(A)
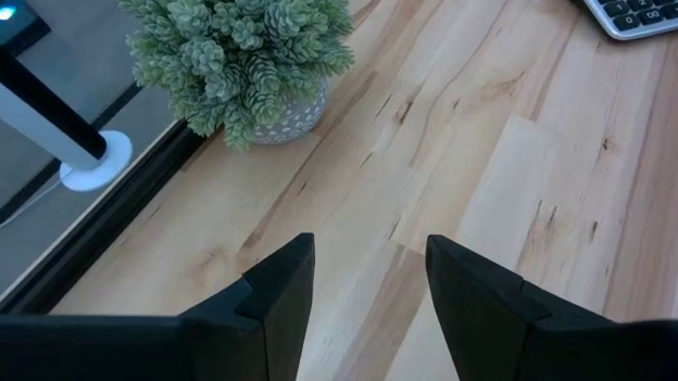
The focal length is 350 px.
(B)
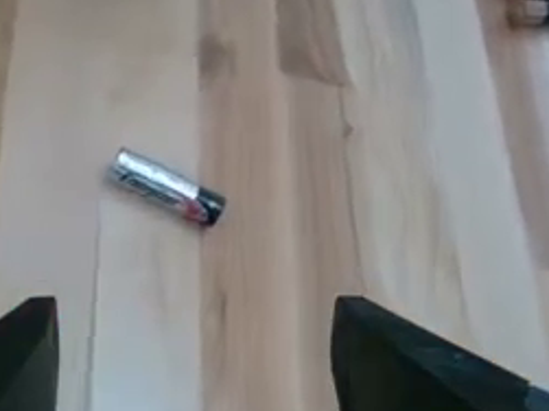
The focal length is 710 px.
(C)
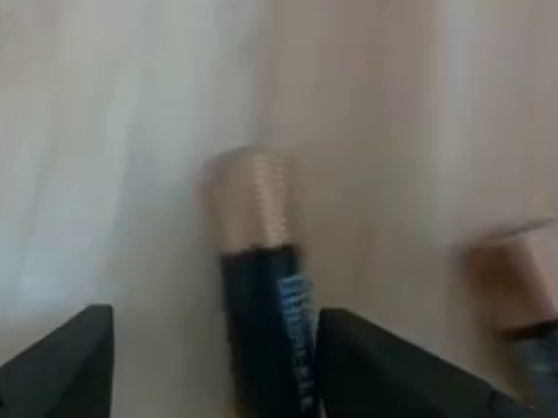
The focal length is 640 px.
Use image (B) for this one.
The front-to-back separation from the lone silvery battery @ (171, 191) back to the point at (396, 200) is 2.7 in.
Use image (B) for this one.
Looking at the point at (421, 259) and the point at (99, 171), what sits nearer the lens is the point at (99, 171).
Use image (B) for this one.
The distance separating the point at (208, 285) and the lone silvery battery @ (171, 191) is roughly 1.6 in.
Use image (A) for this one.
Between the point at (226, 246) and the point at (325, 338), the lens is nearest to the point at (325, 338).
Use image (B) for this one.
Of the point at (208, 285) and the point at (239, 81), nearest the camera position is the point at (208, 285).
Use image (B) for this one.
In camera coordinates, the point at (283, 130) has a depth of 13.6 in.
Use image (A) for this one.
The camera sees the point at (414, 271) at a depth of 9.5 in.
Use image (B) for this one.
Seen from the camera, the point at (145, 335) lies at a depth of 10.7 in.
